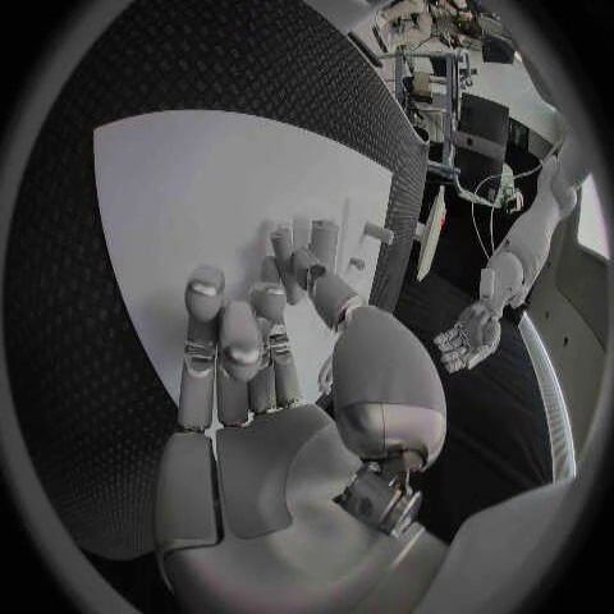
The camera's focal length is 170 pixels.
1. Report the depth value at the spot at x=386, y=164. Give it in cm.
It's roughly 24.7 centimeters from the lens.
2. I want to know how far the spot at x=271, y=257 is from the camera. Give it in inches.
The depth is 5.5 inches.
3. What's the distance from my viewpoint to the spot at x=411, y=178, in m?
Depth: 0.358 meters.
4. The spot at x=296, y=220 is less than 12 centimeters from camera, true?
no
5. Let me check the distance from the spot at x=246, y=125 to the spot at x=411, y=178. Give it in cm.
They're about 46.2 centimeters apart.
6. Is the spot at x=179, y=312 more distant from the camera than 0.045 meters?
yes
